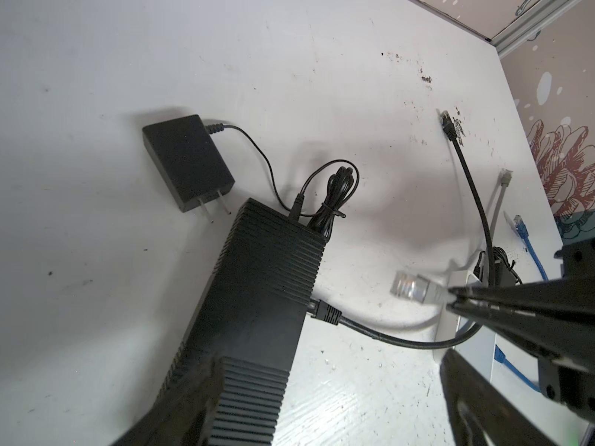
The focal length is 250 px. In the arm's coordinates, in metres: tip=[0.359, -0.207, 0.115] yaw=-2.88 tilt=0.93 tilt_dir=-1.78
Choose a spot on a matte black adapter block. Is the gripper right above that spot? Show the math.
Matte black adapter block: pixel (180, 146)
Spot straight below the gripper: (263, 342)
Gap right in the image: about -0.063 m
Gap up in the image: about 0.108 m
Image right, in the arm's axes = (cos(yaw), sin(yaw)) = (cos(-2.88), sin(-2.88)) = (-0.966, -0.259)
Image up, in the arm's axes = (-sin(yaw), cos(yaw)) = (0.259, -0.966)
Move = gap right * image right + gap up * image up = -0.063 * (-0.966, -0.259) + 0.108 * (0.259, -0.966) = (0.089, -0.088) m
New position = tip + move = (0.359, -0.207) + (0.089, -0.088) = (0.448, -0.295) m
Distance to move = sqrt(0.089^2 + (-0.088)^2) = 0.125 m
Lined up (within 0.02 m)? 0.125 >= 0.02, so no
